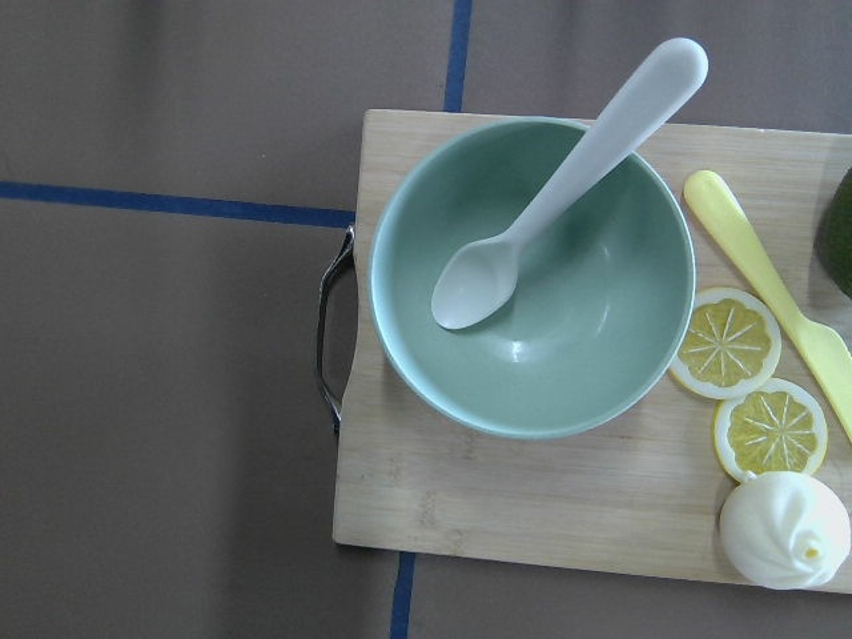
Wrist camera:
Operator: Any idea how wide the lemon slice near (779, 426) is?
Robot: approximately 0.058 meters
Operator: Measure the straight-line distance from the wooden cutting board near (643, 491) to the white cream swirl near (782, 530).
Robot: approximately 0.065 meters
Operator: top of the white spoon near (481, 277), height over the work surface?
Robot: approximately 0.115 meters
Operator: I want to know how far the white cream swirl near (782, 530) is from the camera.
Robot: approximately 0.295 meters
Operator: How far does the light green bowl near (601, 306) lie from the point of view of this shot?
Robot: approximately 0.298 meters
